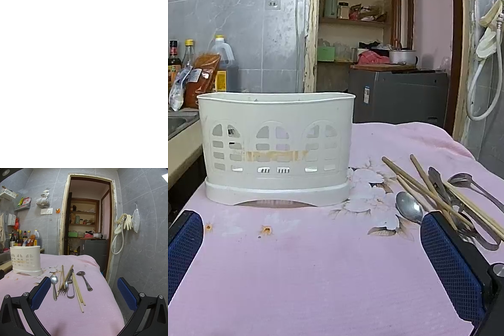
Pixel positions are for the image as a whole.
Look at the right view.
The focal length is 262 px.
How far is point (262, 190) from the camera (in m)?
0.295
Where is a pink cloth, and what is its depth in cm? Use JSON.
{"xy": [308, 298], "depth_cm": 17.4}
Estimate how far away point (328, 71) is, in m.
2.248
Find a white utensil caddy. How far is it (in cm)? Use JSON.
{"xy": [276, 150], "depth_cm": 28.2}
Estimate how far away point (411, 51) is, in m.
1.606
